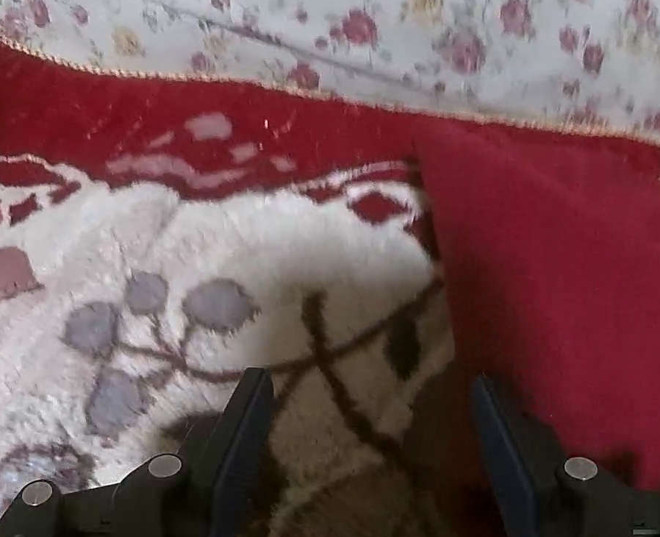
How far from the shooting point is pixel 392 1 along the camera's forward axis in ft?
0.881

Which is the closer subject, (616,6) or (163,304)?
(163,304)

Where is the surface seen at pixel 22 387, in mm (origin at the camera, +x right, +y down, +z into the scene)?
(-115, 43, 136)

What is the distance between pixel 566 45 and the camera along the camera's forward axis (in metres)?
0.271

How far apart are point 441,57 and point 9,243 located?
29.6 cm

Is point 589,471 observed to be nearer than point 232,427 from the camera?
Yes

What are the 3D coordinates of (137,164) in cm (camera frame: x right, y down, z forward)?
(-10.2, -5.4, 22.0)

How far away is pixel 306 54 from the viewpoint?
29.2 centimetres

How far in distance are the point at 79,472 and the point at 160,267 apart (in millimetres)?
88

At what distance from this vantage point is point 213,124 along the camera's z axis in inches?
9.83

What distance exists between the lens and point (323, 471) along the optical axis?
5.00 inches

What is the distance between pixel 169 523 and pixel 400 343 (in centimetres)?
10.7

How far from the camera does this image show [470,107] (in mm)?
305

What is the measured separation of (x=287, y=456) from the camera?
0.428 feet

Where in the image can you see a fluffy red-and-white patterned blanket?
(95, 307)

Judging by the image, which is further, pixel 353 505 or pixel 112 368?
pixel 112 368

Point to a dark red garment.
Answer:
[633,301]

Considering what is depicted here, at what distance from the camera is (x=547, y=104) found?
29.8 centimetres

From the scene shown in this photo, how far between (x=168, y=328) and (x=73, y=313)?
0.040 m
